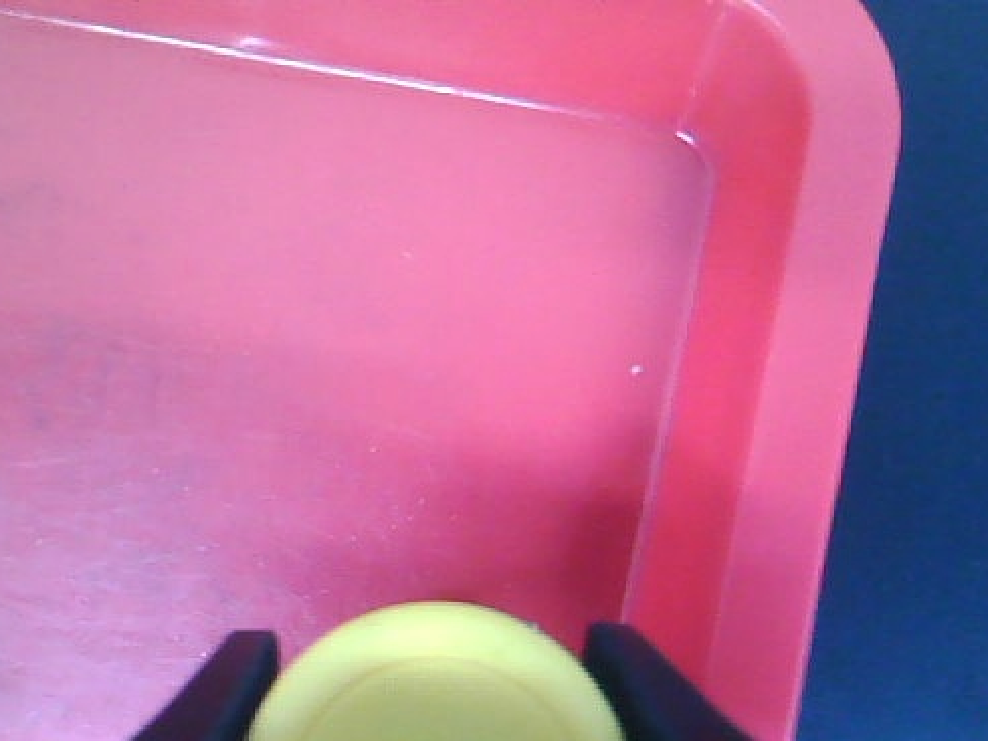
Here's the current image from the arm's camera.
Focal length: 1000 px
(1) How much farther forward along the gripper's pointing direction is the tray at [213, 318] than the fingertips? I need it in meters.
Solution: Approx. 0.101 m.
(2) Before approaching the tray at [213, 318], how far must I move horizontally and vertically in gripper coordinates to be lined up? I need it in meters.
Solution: The gripper should go 0.043 m left and 0.023 m up.
